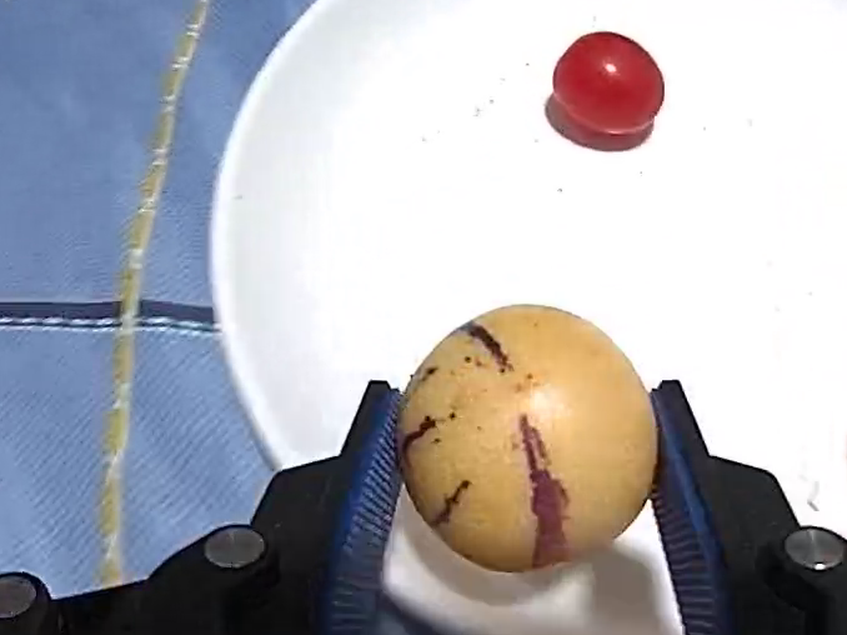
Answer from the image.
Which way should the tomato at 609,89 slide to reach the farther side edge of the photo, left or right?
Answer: left
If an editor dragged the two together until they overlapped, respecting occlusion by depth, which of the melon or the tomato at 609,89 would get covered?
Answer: the tomato
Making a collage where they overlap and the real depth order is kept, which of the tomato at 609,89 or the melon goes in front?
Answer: the melon
